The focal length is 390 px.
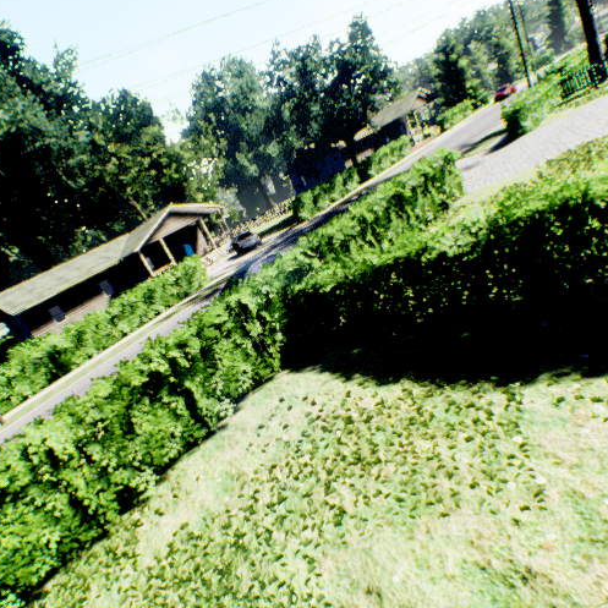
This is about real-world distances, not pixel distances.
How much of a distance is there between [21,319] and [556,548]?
38623 mm

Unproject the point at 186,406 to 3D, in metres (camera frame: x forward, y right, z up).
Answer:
(7.17, -2.25, -1.97)

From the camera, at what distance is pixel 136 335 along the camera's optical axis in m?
21.2

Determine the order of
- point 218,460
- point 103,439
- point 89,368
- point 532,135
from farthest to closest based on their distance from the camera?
point 532,135 → point 89,368 → point 218,460 → point 103,439

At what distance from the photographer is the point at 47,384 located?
19738mm

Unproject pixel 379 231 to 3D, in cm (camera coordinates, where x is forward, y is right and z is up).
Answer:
(1203, 220, 209)

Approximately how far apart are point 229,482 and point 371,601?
3.06m

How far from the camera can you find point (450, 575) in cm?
330

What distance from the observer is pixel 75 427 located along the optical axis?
19.0 ft

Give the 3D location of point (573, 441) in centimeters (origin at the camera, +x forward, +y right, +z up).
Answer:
(397, 264, -137)

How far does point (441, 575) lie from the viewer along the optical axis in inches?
131

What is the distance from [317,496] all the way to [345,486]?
15.3 inches

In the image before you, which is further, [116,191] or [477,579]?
[116,191]

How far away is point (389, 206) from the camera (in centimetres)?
1251

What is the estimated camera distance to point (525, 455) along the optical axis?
4.05 metres

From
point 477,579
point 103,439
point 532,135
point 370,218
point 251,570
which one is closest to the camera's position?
point 477,579

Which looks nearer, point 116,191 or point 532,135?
point 532,135

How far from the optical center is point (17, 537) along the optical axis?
497 centimetres

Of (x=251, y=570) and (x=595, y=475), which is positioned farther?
(x=251, y=570)

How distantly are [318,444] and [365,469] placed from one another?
1.09 meters

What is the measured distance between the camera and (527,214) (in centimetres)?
562

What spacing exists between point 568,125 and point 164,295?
2254cm

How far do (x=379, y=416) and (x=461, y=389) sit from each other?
1200 mm
